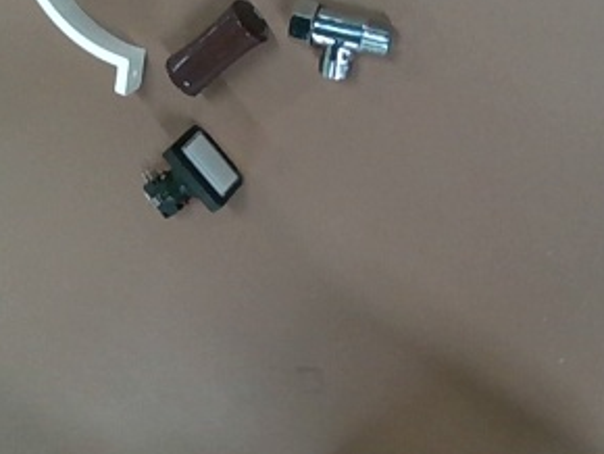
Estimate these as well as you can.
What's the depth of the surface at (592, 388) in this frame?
About 0.550 meters from the camera.
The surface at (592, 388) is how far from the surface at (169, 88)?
The distance is about 0.350 meters.
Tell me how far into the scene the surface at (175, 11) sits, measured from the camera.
Close to 0.498 meters.
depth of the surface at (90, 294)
I'd estimate 0.629 meters.
